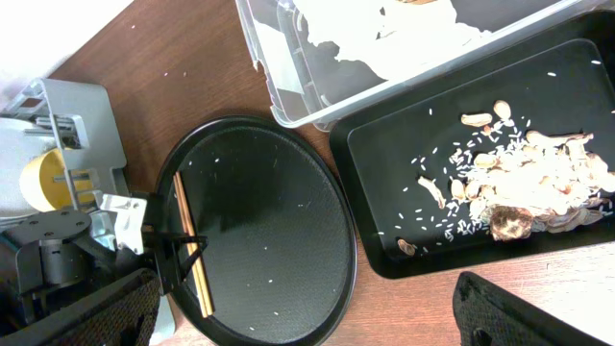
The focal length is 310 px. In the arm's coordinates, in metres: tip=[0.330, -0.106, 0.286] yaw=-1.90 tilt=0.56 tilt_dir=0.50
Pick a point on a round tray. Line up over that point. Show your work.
Round tray: at (270, 212)
Where the gripper would land: (412, 188)
Gap right in the picture ≈ -0.193 m
Gap up in the picture ≈ -0.045 m
Picture right, in the arm's axes = (cos(yaw), sin(yaw)) = (cos(-1.90), sin(-1.90)) = (-0.323, -0.946)
Picture up, in the arm's axes = (-sin(yaw), cos(yaw)) = (0.946, -0.323)
Move = gap right × picture right + gap up × picture up = -0.193 × (-0.323, -0.946) + (-0.045) × (0.946, -0.323) = (0.020, 0.197) m
Target = tip + move = (0.330, -0.106) + (0.020, 0.197) = (0.350, 0.091) m
Length of the move = √(0.020² + 0.197²) = 0.198 m
Lined up before moving (within 0.02 m)? 0.198 ≥ 0.02, so no
